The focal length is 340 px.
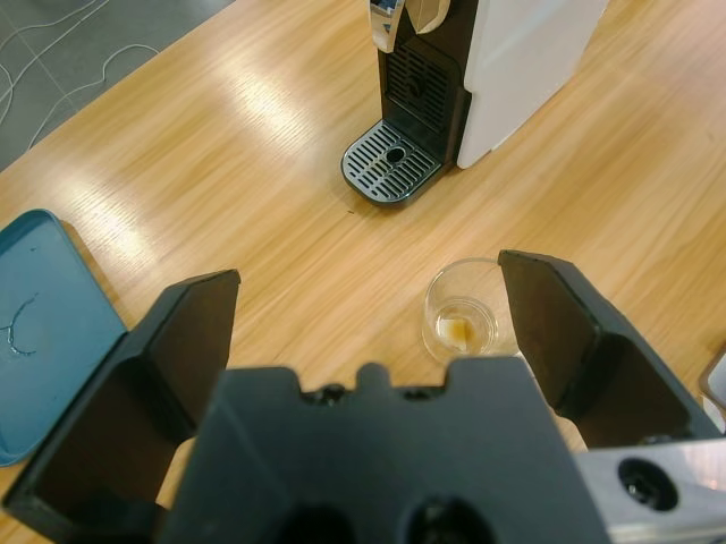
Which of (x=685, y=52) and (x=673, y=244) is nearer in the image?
(x=673, y=244)

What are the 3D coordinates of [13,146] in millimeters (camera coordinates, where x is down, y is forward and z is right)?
(-671, 1464, -1626)

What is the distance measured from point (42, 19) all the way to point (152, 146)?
2.504 m

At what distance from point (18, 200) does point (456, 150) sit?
508 millimetres

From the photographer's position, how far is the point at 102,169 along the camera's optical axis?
15.44 inches

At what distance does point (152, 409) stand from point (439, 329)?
0.252 metres

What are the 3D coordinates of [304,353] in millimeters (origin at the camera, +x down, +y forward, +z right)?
(54, 307, -60)

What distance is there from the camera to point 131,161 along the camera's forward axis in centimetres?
39.2

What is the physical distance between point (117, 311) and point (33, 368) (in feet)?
0.314

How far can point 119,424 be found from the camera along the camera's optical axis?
0.068 metres

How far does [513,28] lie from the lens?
0.720ft

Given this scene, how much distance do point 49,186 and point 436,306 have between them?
471 millimetres

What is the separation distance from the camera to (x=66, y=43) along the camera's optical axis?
165.5 cm

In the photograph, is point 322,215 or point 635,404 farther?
point 322,215

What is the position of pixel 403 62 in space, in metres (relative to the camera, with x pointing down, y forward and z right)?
(-0.181, 0.263, 0.026)

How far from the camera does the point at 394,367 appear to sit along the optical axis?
0.969ft

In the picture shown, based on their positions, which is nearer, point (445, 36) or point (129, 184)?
point (445, 36)

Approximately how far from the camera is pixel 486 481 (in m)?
0.042

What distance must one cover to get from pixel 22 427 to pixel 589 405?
45.1 cm

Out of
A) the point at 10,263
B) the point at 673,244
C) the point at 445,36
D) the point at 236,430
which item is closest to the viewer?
the point at 236,430

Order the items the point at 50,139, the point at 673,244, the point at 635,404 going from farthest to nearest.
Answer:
the point at 50,139 > the point at 673,244 > the point at 635,404

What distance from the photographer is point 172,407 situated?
0.080 metres

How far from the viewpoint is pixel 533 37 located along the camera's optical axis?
0.245 m
